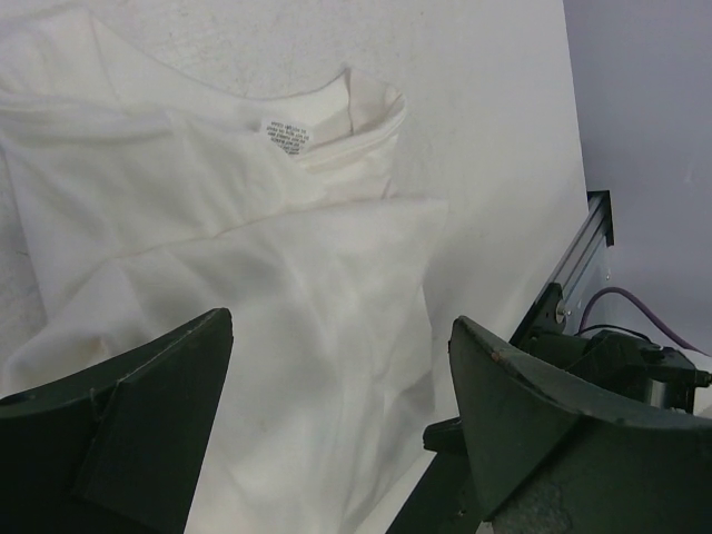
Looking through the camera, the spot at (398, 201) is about 25 cm away.
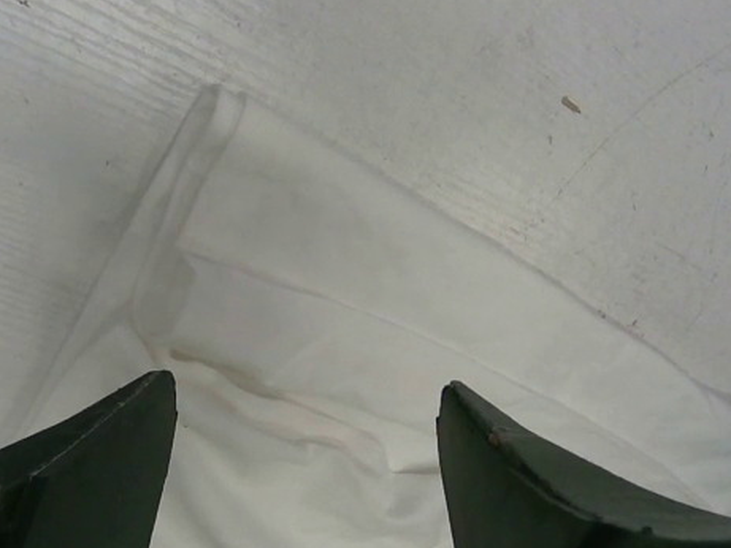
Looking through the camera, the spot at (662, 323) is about 35 cm away.
